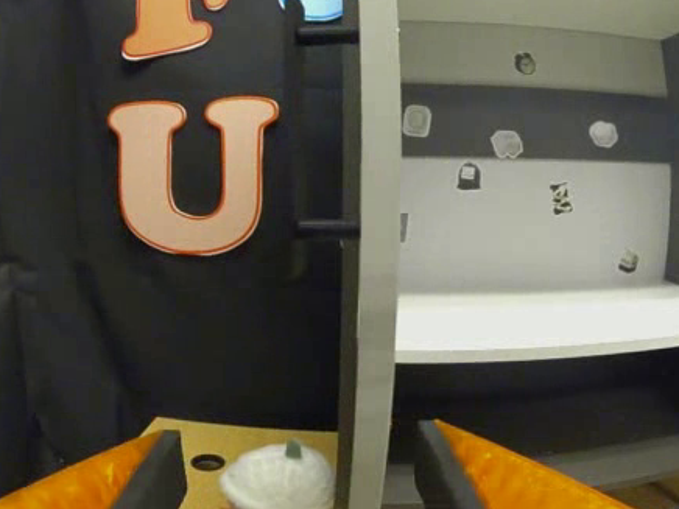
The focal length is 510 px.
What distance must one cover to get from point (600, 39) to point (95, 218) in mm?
1478

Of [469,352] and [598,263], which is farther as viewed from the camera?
[598,263]

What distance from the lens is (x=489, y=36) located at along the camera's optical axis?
70.8 cm

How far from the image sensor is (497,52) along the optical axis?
0.712 metres

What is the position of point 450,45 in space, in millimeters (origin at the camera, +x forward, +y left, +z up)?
(713, -183, 370)

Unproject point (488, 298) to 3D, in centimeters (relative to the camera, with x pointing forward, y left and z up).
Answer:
(72.7, -22.4, -7.7)

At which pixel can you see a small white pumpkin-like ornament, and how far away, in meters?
(277, 495), 0.849 meters

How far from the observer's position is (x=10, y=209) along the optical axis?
1.426 meters

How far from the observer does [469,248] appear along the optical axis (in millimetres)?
763

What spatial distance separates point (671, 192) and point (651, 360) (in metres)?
0.338

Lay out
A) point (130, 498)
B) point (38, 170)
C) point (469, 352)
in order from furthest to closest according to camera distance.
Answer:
point (38, 170) → point (469, 352) → point (130, 498)

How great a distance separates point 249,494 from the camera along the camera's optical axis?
854mm

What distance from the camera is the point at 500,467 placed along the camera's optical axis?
5.01 inches

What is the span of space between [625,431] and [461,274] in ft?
1.274

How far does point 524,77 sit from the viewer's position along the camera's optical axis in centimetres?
71.9

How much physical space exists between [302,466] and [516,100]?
0.837 m

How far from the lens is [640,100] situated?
71.2cm

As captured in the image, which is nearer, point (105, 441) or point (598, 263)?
point (598, 263)
